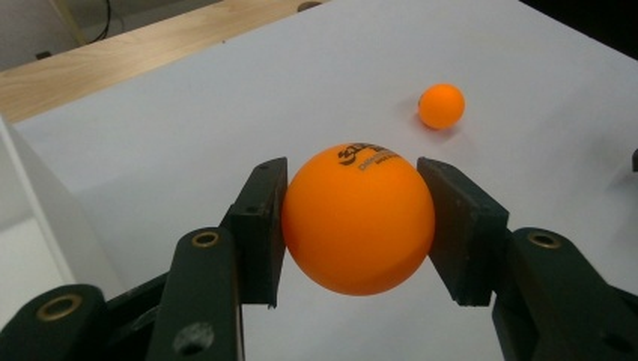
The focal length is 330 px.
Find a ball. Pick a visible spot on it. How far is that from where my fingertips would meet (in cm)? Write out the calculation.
Where the fingertips would meet: pixel (348, 186), depth ≈ 11.2 cm
Ball: pixel (441, 101), depth ≈ 28.4 cm
Forward = object depth − fingertip depth = 28.4 − 11.2 = 17.2 cm
Right of the fingertips ≈ 9.7 cm
Down from the fingertips ≈ -7.1 cm
Total distance = √(forward² + right² + down²) = √(17.2² + 9.7² + (-7.1)²) = 21.0 cm
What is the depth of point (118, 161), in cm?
25.9
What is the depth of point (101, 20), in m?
1.358
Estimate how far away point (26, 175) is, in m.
0.136
